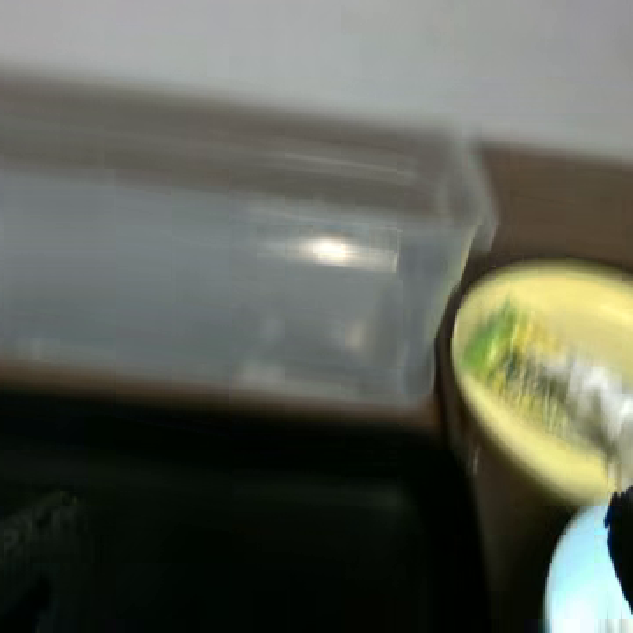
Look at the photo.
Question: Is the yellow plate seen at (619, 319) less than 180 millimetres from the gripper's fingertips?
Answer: No.

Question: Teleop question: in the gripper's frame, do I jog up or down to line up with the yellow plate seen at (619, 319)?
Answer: Down.

